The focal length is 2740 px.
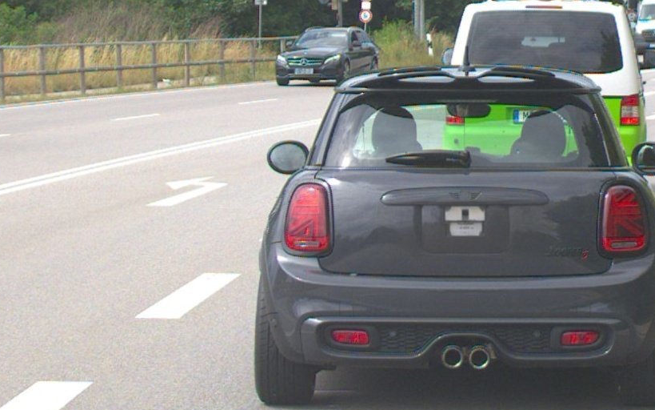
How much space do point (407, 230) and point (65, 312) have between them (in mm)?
5500

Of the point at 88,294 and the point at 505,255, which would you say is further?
the point at 88,294

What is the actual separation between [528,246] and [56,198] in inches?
627

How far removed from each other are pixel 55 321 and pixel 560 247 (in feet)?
17.7

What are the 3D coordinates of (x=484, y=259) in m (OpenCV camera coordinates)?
(0.60, 0.21, 10.58)

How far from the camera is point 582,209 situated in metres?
10.5

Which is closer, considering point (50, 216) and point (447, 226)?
point (447, 226)

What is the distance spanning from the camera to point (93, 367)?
13.0m

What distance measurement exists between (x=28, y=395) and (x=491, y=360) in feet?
7.06

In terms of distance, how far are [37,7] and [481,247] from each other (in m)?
69.0

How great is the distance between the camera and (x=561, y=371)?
10.6 metres

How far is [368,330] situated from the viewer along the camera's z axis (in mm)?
10558

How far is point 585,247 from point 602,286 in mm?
171

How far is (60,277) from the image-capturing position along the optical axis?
59.2ft

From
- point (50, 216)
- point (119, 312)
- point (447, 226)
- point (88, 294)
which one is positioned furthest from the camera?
point (50, 216)

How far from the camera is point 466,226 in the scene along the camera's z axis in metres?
10.6

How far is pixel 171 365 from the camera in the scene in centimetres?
1301

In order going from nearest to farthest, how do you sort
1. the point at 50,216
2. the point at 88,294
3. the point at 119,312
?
the point at 119,312 < the point at 88,294 < the point at 50,216

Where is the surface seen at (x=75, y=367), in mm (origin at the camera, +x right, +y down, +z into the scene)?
(-1192, 759, 13056)

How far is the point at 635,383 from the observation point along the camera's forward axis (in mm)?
10607

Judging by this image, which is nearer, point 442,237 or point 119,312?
point 442,237

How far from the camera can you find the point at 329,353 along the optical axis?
10569 mm

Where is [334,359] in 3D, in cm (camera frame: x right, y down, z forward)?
(3, 59, 1058)
